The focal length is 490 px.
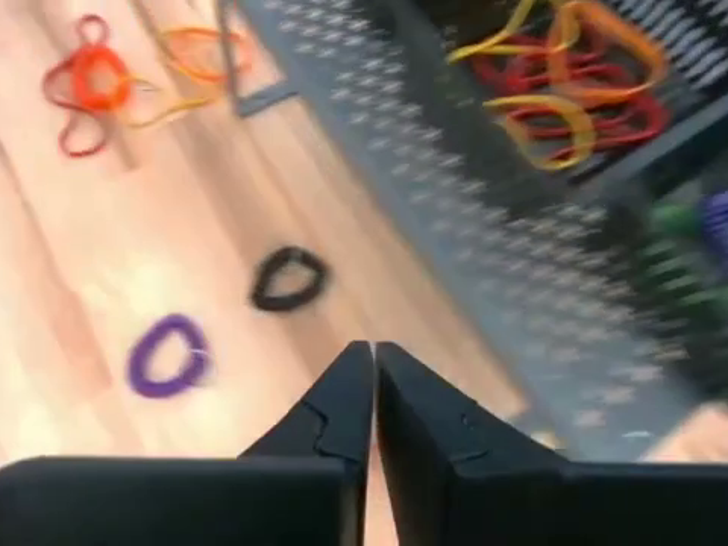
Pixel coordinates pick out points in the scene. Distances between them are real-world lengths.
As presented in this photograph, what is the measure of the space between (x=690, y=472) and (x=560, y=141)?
0.726ft

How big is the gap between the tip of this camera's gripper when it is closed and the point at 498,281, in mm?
113

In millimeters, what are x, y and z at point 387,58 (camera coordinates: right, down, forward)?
(11, -105, 241)

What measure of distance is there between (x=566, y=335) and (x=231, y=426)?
8.08 inches

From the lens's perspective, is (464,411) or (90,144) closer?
(464,411)

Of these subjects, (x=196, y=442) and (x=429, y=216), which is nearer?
(x=429, y=216)

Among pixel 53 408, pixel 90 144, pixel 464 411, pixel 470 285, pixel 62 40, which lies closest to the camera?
pixel 464 411

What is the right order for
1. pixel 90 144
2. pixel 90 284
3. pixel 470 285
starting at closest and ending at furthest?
pixel 470 285, pixel 90 284, pixel 90 144

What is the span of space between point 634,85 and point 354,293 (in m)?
0.199

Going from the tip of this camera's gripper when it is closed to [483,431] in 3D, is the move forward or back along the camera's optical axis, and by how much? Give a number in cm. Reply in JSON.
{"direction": "back", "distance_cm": 4.3}

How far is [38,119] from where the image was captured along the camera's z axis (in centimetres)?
35.6

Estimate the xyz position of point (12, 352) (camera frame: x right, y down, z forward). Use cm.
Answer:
(-22.6, 5.1, 30.0)

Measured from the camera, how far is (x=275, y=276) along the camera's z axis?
33.6cm

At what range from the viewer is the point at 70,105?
362mm

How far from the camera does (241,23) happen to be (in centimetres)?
40.9

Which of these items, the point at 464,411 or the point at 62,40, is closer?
the point at 464,411

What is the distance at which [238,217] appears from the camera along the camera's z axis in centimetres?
35.0

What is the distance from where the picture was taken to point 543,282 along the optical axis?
0.691 feet

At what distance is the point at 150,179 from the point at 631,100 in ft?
1.002

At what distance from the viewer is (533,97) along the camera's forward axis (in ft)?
0.761

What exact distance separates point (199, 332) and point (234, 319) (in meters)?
0.024

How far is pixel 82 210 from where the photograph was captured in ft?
1.106

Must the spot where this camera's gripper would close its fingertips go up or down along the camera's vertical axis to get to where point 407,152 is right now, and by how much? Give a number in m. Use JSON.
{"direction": "up", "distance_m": 0.074}

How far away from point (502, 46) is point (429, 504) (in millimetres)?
232

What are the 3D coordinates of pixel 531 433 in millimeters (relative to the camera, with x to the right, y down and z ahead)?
(109, 104, 325)

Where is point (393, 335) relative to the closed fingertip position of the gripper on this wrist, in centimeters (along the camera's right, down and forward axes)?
(1.6, 2.4, 22.6)

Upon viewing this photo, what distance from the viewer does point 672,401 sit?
199 mm
